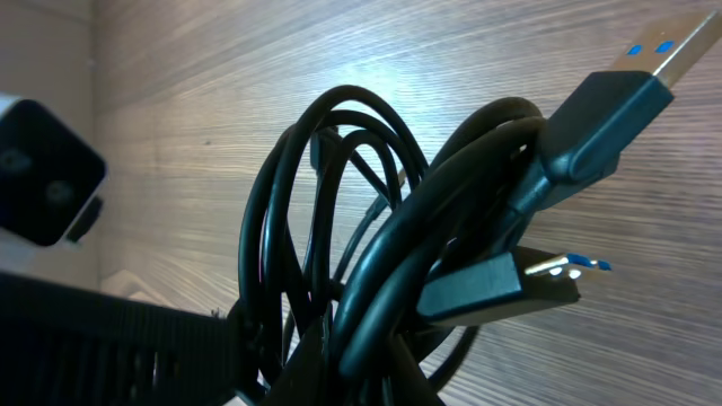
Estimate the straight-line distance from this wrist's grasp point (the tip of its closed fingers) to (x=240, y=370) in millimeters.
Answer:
32

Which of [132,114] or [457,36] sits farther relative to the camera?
[132,114]

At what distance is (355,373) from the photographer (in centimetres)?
6.5

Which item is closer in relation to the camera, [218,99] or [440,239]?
[440,239]

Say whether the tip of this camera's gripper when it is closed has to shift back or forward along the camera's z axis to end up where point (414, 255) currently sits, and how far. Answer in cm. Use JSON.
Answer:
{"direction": "back", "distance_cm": 2.9}

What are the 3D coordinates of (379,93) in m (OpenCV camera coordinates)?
(0.018, -0.086, 0.290)

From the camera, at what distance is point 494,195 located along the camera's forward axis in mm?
73

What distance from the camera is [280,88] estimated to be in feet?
1.177

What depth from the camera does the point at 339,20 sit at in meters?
0.311

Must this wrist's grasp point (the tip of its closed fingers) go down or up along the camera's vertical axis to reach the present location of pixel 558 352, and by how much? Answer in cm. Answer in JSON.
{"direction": "down", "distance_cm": 5.6}

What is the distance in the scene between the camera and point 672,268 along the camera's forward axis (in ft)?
0.610

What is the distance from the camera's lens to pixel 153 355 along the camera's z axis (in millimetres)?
86

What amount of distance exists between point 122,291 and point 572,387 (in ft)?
2.243

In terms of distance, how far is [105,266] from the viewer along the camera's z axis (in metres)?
0.678

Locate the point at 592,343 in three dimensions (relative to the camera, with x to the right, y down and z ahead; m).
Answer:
(0.136, 0.082, 0.209)

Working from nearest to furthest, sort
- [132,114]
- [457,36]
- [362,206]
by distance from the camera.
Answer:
[457,36] → [362,206] → [132,114]

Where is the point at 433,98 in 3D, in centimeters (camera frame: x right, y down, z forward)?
(5.5, -7.4, 26.1)

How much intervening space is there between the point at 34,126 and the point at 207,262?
361mm

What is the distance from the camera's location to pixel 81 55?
0.651 metres

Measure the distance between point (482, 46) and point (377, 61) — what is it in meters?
0.083

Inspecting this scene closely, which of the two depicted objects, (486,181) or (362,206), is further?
(362,206)

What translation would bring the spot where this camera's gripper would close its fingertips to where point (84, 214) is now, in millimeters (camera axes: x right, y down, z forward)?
(-110, -30, 51)

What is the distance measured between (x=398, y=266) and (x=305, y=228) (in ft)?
0.946

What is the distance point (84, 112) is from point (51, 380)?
2.451 ft

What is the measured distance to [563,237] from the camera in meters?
0.215

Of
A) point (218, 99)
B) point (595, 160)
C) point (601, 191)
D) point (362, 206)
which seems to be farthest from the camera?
point (218, 99)

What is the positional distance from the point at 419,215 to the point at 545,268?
0.024 metres
